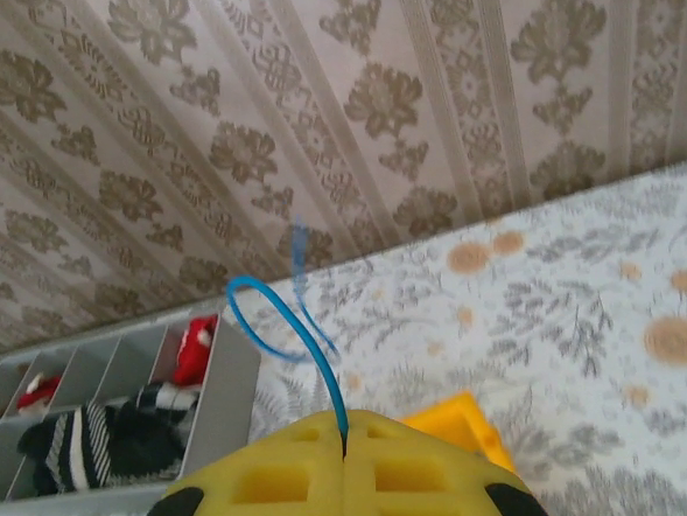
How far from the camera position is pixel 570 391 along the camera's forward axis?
13.30 inches

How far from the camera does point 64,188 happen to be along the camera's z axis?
46.8 centimetres

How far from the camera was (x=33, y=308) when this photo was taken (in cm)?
62.9

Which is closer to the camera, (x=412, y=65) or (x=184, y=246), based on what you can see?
(x=412, y=65)

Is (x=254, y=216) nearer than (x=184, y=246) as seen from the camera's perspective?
Yes

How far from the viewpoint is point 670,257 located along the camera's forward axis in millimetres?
372

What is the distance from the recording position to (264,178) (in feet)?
1.49

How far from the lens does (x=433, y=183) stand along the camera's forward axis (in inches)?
17.98

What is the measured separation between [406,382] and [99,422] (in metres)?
0.27

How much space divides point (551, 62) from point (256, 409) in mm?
400

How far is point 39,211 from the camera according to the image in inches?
19.40

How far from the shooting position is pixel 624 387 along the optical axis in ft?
1.07

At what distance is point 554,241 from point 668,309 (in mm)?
109

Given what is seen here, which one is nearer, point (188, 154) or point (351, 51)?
point (351, 51)

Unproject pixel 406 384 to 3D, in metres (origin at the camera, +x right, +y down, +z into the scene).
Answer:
(0.054, 0.109, 0.393)

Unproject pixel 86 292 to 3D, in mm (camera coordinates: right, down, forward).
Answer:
(-342, 46, 597)

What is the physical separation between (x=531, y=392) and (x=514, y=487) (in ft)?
1.04

